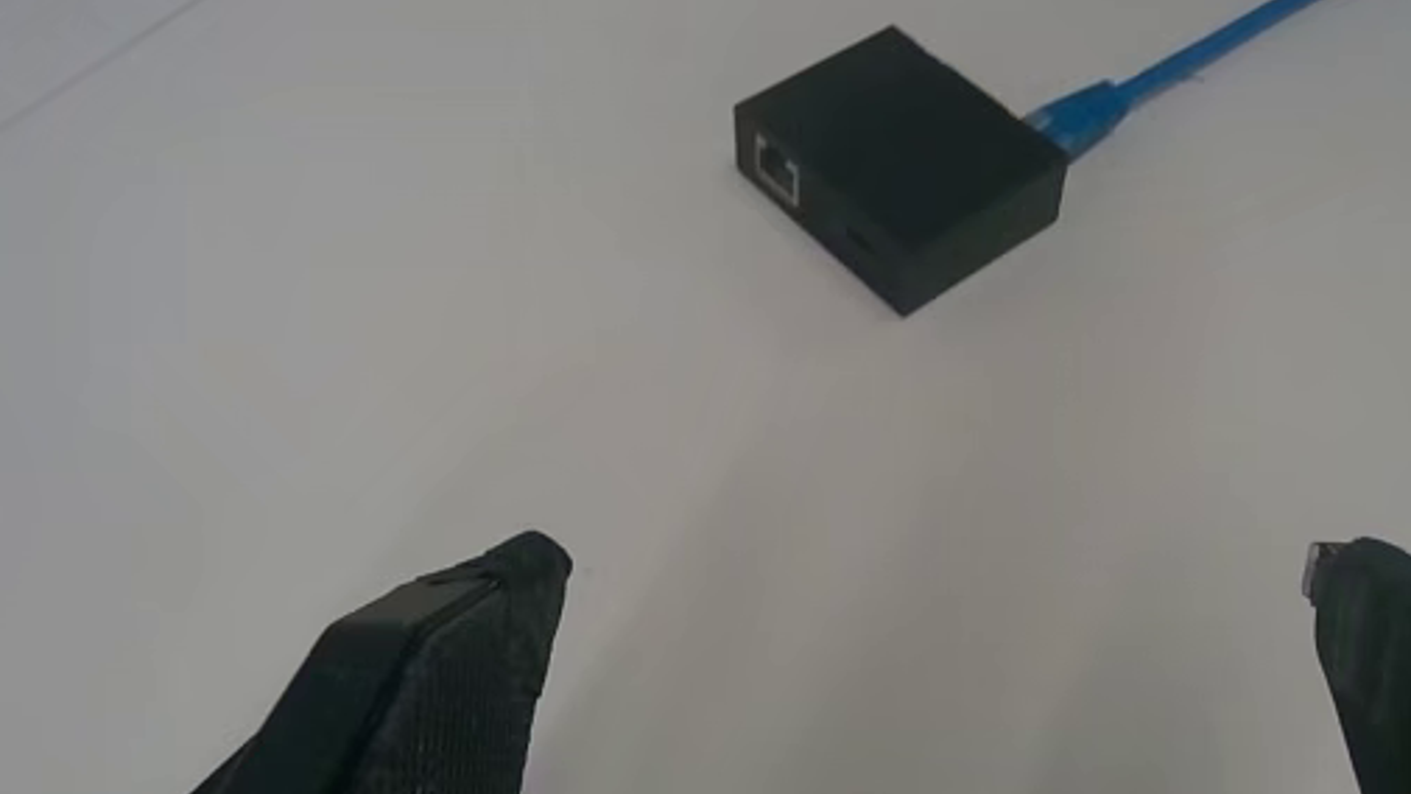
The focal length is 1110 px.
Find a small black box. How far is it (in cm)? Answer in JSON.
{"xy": [892, 157], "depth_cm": 22.1}
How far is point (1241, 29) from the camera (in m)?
0.26
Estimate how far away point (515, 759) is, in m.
0.09
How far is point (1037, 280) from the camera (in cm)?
22.4
